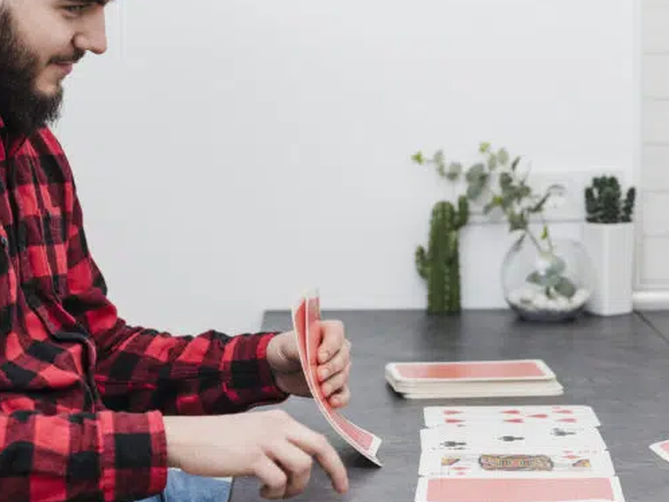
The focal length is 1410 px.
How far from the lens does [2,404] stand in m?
1.65

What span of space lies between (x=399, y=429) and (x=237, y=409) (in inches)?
10.3

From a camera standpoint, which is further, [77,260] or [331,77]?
[331,77]

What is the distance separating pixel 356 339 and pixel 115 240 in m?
0.59

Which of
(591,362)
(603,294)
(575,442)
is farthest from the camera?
(603,294)

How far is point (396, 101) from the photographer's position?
2.89 m

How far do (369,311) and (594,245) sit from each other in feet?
1.59

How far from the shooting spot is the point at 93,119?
113 inches

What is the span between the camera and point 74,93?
287cm

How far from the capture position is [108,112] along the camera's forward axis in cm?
288

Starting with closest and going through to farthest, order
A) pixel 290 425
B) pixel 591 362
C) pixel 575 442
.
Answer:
pixel 290 425 < pixel 575 442 < pixel 591 362

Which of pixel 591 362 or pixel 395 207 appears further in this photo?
pixel 395 207

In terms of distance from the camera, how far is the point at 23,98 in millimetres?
1727

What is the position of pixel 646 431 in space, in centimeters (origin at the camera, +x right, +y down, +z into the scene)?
(42, 24, 186)

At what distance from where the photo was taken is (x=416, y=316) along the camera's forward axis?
287 centimetres

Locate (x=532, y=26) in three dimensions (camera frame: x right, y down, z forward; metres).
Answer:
(0.41, -0.46, 2.87)

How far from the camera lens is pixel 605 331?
2.70 m

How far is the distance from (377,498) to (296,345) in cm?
33

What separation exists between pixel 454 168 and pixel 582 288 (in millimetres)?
362

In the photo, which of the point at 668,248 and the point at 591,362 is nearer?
the point at 591,362

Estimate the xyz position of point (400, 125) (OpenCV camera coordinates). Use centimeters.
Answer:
(14, -26, 290)

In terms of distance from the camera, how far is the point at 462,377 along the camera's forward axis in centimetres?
219

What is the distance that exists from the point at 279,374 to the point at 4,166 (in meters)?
0.48
